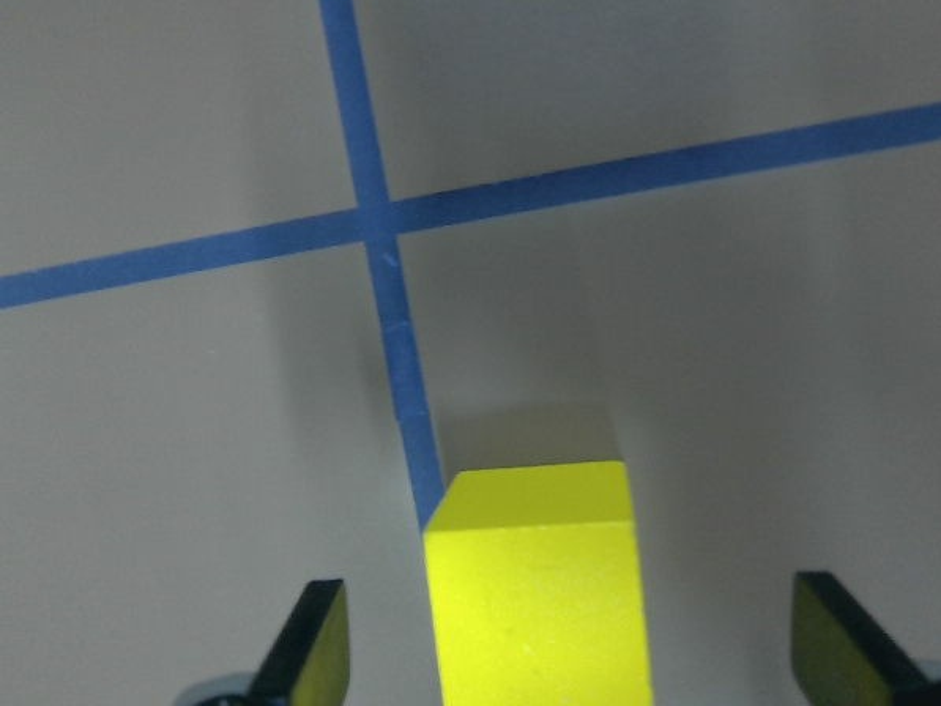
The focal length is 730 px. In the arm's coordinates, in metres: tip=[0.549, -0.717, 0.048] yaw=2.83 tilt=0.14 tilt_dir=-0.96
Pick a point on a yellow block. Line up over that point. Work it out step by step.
Yellow block: at (536, 596)
Going straight down, the gripper lands at: (566, 587)
Gap right in the image: about -0.007 m
Gap up in the image: about -0.002 m
Image right, in the arm's axes = (cos(yaw), sin(yaw)) = (cos(2.83), sin(2.83)) = (-0.952, 0.307)
Image up, in the arm's axes = (-sin(yaw), cos(yaw)) = (-0.307, -0.952)
Move = gap right * image right + gap up * image up = -0.007 * (-0.952, 0.307) + (-0.002) * (-0.307, -0.952) = (0.007, 0.000) m
Target = tip + move = (0.549, -0.717) + (0.007, 0.000) = (0.556, -0.717) m
Distance to move = sqrt(0.007^2 + 0.000^2) = 0.007 m
Lined up before the move (within 0.02 m)? 0.007 < 0.02, so yes
